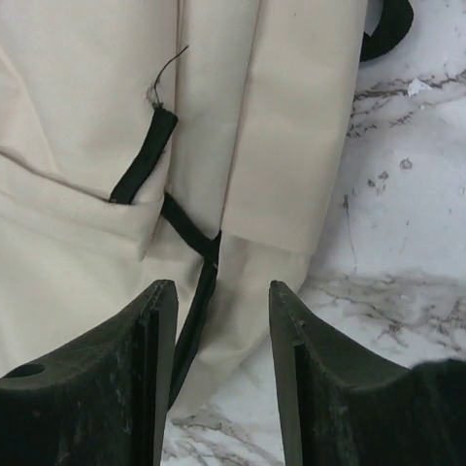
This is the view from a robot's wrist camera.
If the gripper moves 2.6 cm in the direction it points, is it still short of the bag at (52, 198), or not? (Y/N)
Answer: Y
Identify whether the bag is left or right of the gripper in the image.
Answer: left
